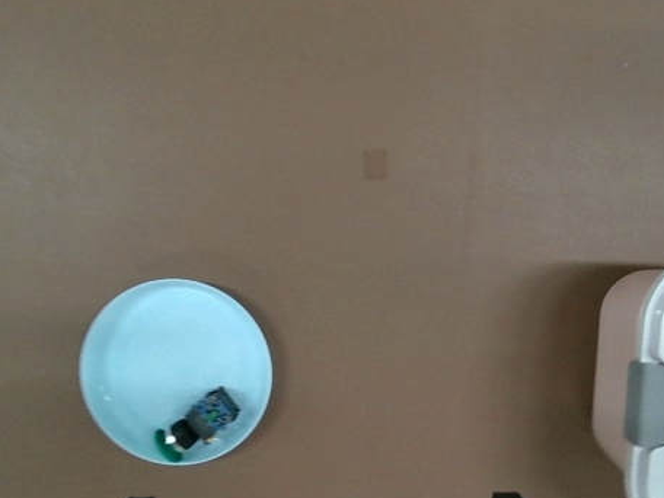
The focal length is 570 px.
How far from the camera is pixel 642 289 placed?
1.417 feet

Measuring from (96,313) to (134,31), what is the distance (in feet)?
0.91

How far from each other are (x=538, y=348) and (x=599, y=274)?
96 mm

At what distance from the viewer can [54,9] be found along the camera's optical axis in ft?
1.87

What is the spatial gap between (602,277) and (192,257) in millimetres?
409

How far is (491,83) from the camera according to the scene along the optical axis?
554 mm

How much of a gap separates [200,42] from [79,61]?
118 mm

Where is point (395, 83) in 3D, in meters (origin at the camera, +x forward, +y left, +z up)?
(0.558, -0.062, 0.159)

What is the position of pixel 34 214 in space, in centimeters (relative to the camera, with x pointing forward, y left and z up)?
(57.3, 29.2, 3.3)

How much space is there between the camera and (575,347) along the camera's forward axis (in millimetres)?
551

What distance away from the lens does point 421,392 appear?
0.56 m

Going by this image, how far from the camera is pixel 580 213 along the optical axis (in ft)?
1.81

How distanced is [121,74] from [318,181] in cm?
21.5

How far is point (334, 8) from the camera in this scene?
559 millimetres

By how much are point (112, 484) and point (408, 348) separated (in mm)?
333

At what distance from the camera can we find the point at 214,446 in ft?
1.81

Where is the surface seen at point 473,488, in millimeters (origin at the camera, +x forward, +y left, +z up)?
(556, -146, -247)

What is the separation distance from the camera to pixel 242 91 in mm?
564
